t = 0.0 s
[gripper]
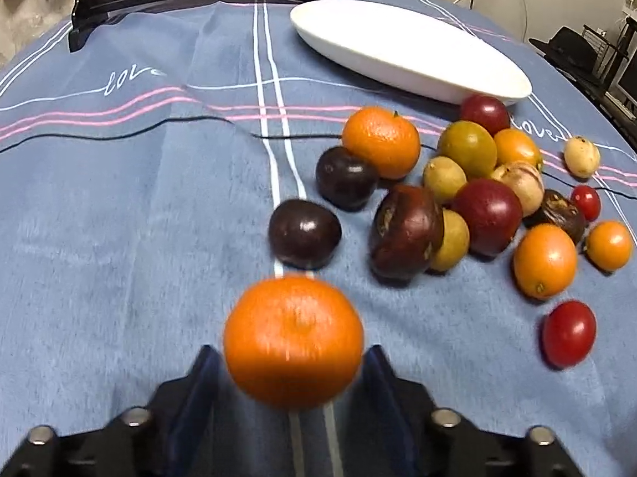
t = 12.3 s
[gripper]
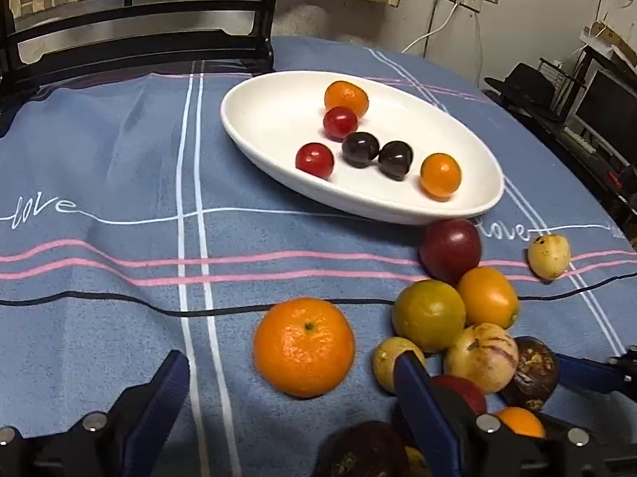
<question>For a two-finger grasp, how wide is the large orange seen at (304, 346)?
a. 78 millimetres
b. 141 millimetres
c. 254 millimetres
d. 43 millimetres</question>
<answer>d</answer>
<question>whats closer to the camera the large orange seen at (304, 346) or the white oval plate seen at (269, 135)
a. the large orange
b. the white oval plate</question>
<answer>a</answer>
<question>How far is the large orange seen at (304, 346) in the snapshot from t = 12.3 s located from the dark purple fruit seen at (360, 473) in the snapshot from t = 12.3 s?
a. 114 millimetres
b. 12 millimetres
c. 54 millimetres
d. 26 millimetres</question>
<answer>c</answer>
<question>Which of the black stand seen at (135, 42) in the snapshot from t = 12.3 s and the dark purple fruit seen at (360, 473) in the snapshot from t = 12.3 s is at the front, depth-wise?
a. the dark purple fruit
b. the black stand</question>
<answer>a</answer>
